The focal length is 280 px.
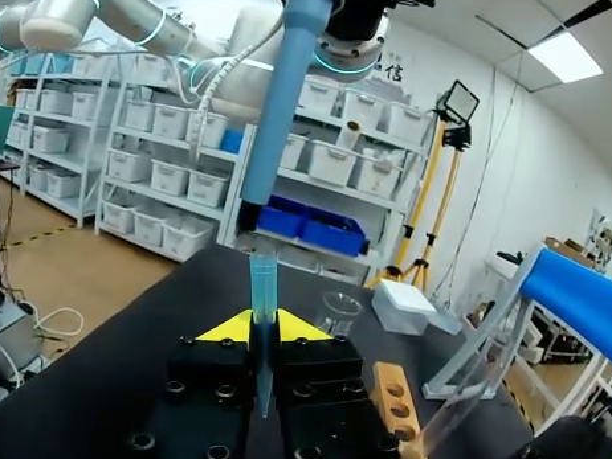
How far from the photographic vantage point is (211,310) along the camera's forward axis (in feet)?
1.40

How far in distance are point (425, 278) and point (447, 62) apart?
1.95 m

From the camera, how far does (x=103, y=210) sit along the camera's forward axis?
1913mm

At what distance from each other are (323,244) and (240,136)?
91.5 cm

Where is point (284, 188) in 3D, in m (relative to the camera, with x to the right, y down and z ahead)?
(-0.183, -0.348, 2.350)

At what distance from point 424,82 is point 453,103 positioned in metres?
0.85

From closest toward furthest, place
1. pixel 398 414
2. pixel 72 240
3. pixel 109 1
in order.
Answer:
pixel 398 414
pixel 109 1
pixel 72 240

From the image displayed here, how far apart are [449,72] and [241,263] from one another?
2588 mm

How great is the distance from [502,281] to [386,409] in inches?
114.66

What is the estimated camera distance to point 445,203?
1891 mm

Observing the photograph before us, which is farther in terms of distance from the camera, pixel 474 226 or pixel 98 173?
pixel 474 226

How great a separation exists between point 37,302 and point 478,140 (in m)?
3.55

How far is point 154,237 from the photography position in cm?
189.7

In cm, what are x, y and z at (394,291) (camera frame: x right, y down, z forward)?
(19.3, 13.5, 57.7)

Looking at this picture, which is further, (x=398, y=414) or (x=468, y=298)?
(x=468, y=298)

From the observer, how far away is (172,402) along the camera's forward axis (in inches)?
2.47

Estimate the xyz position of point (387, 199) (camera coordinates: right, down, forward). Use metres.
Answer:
(0.558, -0.200, 1.843)

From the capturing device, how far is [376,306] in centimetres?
60.7

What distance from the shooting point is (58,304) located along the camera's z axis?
1.04m

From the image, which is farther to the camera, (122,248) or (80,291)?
(122,248)

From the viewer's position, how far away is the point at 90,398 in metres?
0.18

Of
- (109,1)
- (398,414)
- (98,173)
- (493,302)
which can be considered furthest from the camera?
(98,173)

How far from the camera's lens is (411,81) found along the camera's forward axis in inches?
82.99
